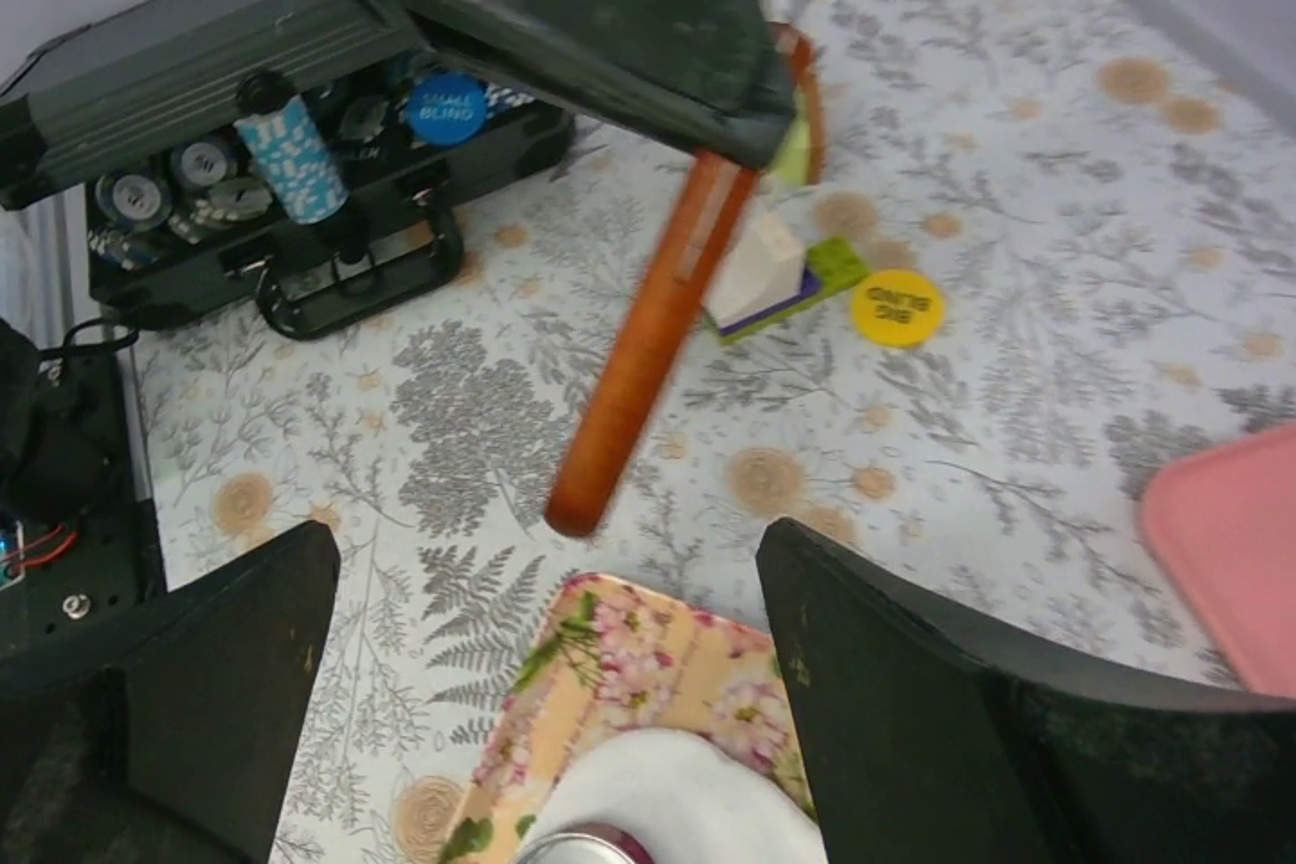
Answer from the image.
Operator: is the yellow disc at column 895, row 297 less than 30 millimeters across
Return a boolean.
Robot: False
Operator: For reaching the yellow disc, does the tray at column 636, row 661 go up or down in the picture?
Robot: Up
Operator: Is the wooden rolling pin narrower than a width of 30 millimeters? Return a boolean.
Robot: True
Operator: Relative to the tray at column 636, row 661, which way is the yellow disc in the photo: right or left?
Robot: Right
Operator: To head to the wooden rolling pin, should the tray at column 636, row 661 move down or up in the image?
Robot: Up
